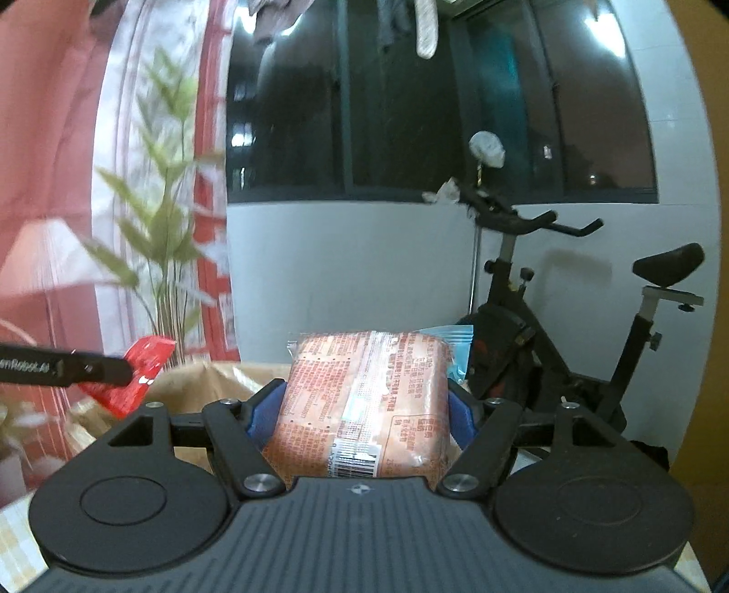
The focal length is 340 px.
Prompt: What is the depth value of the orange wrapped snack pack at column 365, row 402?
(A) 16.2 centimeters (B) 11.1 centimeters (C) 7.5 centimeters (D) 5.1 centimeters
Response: B

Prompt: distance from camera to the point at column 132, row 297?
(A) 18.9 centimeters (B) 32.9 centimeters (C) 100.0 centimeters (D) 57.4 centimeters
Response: D

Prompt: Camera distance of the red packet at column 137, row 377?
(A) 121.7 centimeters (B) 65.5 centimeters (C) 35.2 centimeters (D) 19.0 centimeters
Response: D

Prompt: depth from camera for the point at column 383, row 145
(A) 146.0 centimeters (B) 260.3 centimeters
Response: A

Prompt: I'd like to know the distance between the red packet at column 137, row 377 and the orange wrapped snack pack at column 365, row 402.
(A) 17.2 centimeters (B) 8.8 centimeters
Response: A

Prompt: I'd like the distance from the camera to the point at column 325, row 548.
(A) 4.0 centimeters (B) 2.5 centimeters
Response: A

